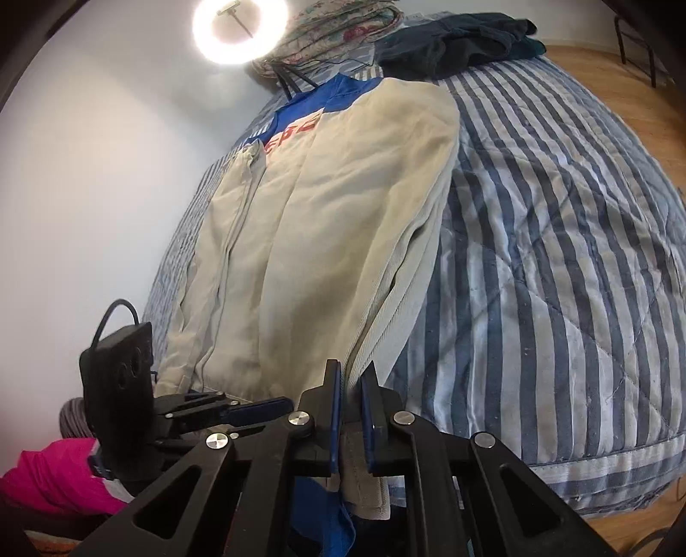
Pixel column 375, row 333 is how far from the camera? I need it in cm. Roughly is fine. 13 cm.
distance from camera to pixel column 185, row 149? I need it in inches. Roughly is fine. 27 in.
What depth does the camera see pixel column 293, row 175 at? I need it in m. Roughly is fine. 0.34 m.
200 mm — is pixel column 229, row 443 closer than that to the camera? Yes.
